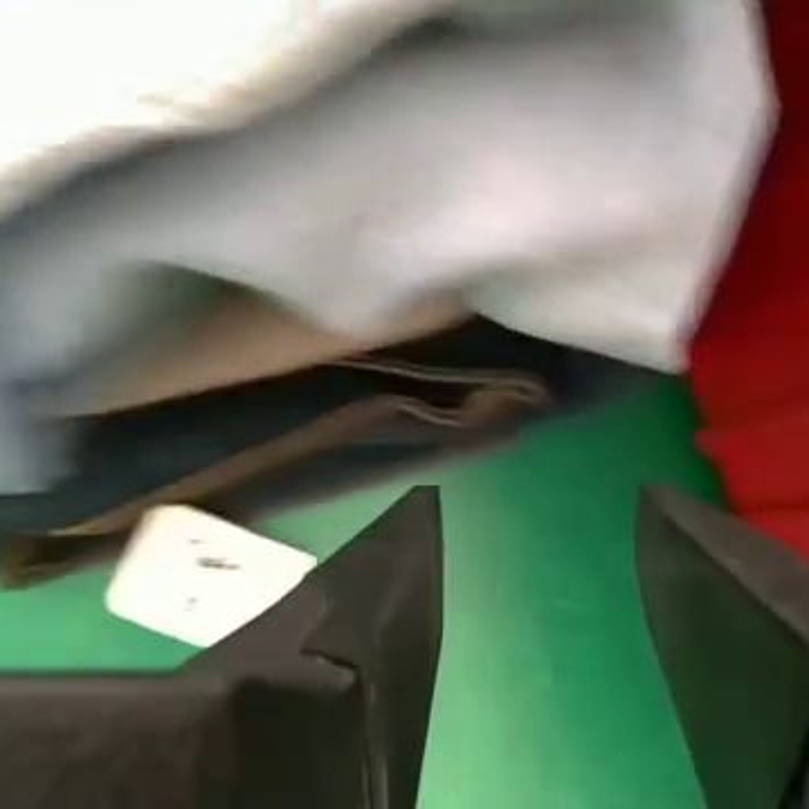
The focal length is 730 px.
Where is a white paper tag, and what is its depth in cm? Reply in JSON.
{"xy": [203, 574], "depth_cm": 22.4}
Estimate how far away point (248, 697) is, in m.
0.035
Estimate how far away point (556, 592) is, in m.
0.260
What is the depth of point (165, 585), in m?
0.221
